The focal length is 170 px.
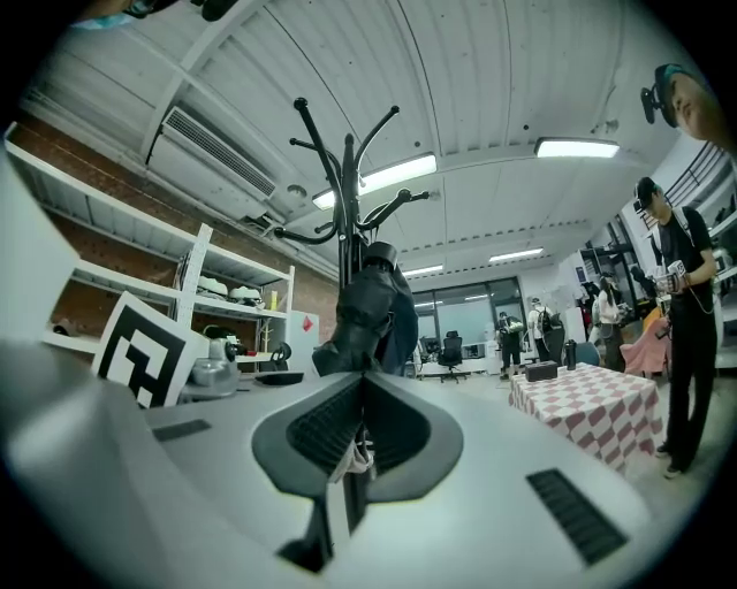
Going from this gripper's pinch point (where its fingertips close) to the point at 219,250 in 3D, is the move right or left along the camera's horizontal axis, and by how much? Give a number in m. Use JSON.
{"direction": "left", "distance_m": 1.186}

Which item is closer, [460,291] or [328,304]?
[328,304]

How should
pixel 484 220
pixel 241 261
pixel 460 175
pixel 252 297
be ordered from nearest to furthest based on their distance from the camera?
pixel 241 261 → pixel 252 297 → pixel 460 175 → pixel 484 220

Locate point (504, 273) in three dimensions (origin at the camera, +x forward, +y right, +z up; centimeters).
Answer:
(385.7, 361.1, 43.5)

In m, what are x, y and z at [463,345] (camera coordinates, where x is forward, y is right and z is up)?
(4.044, 2.484, -1.448)

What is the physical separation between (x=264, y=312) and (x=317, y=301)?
1.817m

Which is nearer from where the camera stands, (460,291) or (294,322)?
(294,322)

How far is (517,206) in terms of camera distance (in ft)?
6.598

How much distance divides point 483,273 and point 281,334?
4.769 metres

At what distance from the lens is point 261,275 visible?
1664 millimetres

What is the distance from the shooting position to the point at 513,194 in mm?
1819

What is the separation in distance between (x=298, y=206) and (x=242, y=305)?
1.514m

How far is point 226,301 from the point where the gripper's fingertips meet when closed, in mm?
1519

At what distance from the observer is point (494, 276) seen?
3.979 meters

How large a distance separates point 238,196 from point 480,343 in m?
5.352

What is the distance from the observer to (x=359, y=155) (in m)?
0.360

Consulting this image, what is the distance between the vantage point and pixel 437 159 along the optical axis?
147.4 centimetres

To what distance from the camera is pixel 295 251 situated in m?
2.501

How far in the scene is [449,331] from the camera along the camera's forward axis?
4.072 m

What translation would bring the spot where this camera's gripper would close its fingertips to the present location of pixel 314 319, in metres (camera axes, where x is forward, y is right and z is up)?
(2.060, -0.667, -0.327)

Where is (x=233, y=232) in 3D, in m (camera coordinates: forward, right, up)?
(1.816, -1.689, 0.717)

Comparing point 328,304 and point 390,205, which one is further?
point 328,304

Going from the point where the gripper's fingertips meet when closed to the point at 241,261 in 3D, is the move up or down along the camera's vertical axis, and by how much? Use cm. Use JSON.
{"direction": "up", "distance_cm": 29.9}

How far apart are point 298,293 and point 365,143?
2.787 m

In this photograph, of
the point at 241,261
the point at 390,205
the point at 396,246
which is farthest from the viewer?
the point at 396,246

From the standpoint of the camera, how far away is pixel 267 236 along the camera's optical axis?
208.1 centimetres

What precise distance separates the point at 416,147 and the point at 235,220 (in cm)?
217.2
